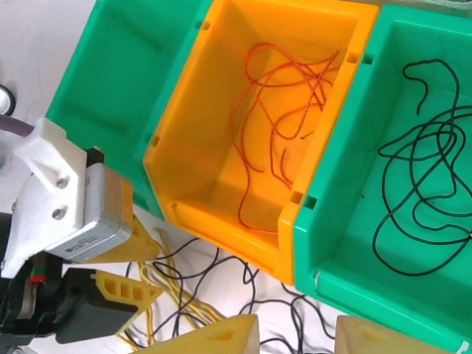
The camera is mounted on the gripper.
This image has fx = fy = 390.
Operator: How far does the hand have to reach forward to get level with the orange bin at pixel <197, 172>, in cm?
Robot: Something like 21.5 cm.
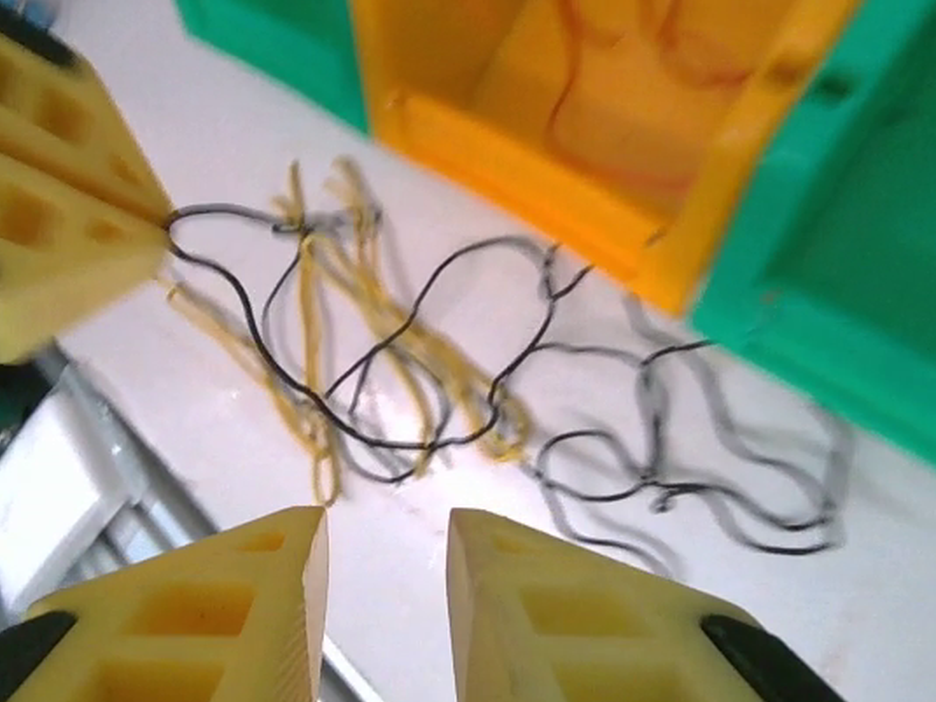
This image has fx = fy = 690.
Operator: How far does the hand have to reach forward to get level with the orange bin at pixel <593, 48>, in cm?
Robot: Something like 17.8 cm.
